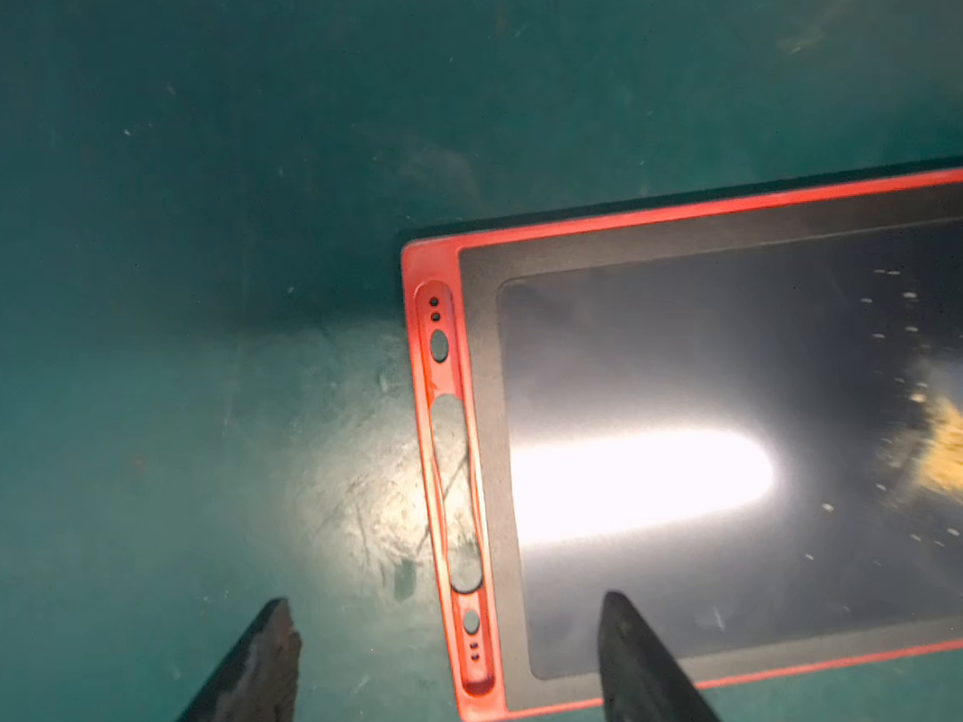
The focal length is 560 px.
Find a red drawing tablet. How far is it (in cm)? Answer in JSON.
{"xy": [806, 415], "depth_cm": 16.3}
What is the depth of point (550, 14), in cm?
14.0
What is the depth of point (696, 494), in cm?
16.6
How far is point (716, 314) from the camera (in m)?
0.16
